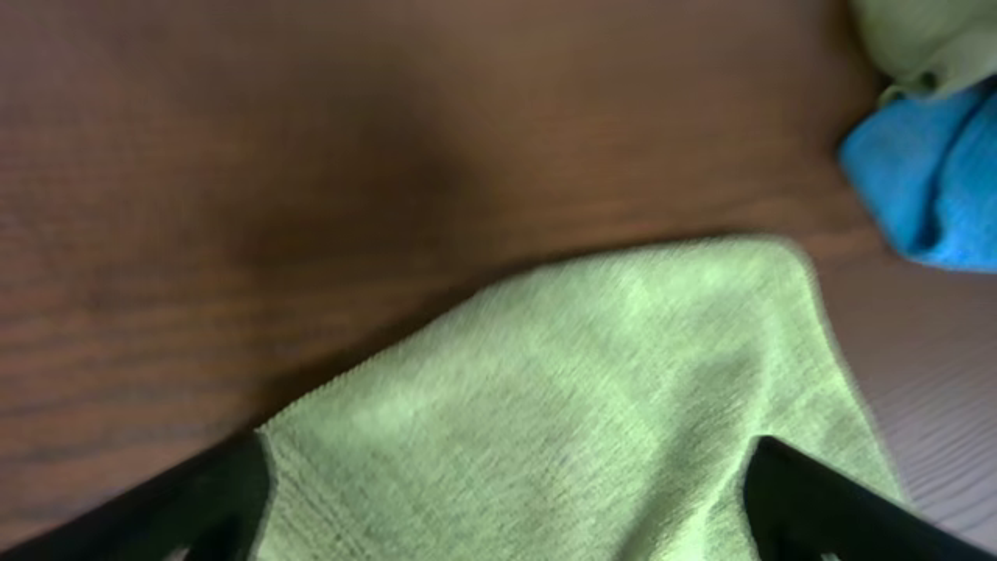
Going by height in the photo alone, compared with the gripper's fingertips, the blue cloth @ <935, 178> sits higher.
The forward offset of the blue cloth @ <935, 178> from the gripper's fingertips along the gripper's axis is 26.0 cm.
